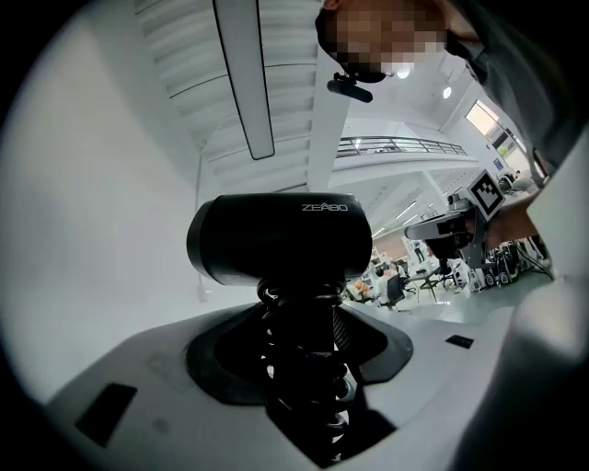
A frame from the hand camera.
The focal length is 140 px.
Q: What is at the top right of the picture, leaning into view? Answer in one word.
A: Person
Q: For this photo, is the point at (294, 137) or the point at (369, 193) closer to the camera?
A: the point at (294, 137)
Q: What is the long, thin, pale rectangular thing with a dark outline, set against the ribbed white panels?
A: It is a ceiling light fixture.
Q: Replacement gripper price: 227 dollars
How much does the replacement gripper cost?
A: 227 dollars
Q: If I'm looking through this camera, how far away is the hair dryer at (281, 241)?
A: 0.10 m
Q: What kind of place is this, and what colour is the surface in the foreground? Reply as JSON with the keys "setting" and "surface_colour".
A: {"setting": "large indoor workspace", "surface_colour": "white"}
